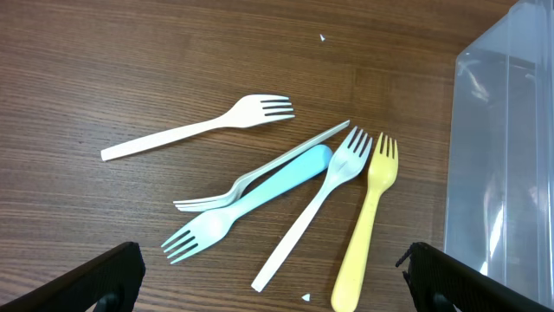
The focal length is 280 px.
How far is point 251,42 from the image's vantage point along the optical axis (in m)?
0.273

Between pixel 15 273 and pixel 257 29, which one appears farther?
pixel 257 29

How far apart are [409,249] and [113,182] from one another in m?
0.257

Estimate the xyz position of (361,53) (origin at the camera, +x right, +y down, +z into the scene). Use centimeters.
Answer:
(8.5, -10.5, 28.4)

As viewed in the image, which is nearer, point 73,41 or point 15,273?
point 15,273

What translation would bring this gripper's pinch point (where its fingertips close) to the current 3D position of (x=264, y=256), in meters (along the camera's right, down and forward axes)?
(-0.010, 0.047, 0.134)

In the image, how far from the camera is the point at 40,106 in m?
0.238

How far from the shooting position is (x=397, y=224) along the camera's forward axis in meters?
0.247

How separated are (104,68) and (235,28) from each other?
0.126 metres

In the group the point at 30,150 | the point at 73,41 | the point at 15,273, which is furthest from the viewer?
the point at 73,41

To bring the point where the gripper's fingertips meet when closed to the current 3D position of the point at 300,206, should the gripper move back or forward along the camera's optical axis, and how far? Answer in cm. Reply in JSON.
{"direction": "forward", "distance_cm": 14.7}

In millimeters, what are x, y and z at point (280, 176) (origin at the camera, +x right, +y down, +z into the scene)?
(2, 17, 239)

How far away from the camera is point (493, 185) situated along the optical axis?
0.205 meters

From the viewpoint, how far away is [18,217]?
0.217 metres

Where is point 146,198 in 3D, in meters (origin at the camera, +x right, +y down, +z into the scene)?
(-0.107, 0.034, 0.230)

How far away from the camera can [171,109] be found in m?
0.249

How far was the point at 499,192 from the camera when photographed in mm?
199

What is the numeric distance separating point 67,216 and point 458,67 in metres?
0.386

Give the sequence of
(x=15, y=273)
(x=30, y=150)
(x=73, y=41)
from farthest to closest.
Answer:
1. (x=73, y=41)
2. (x=30, y=150)
3. (x=15, y=273)

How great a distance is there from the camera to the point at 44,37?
0.252m

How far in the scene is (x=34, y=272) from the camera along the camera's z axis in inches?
8.24

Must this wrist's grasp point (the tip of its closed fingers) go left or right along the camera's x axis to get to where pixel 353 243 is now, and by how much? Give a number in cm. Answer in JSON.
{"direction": "right", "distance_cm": 6.5}

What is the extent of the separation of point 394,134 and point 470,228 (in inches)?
3.93

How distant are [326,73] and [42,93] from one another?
0.255 metres

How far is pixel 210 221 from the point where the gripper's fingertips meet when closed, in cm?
14.0

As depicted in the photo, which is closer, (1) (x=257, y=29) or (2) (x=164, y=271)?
(2) (x=164, y=271)

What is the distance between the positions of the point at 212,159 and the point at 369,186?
139 mm
